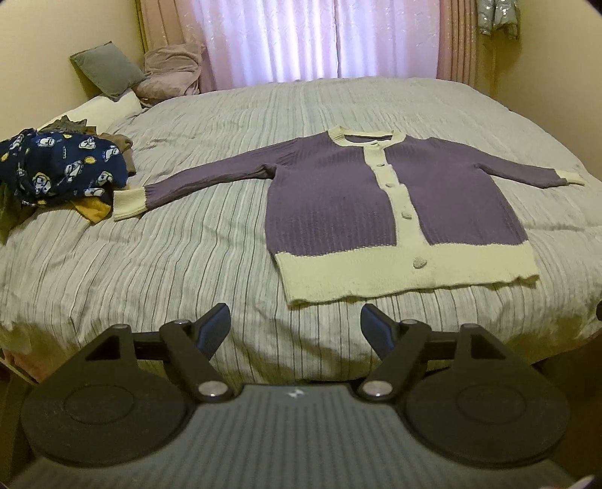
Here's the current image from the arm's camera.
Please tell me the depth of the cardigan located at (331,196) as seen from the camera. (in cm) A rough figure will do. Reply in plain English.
Seen from the camera, the cardigan located at (331,196) lies at a depth of 47 centimeters.

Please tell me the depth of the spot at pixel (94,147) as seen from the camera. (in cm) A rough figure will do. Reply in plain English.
Seen from the camera, the spot at pixel (94,147) lies at a depth of 52 centimeters.

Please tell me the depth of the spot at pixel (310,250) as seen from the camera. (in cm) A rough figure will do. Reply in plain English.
Seen from the camera, the spot at pixel (310,250) lies at a depth of 39 centimeters.

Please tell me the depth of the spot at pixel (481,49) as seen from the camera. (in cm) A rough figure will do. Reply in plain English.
Seen from the camera, the spot at pixel (481,49) lies at a depth of 134 centimeters.

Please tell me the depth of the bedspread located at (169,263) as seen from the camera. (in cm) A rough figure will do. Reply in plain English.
Seen from the camera, the bedspread located at (169,263) lies at a depth of 39 centimeters.

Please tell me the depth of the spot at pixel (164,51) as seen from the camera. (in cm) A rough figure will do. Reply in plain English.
Seen from the camera, the spot at pixel (164,51) lies at a depth of 126 centimeters.

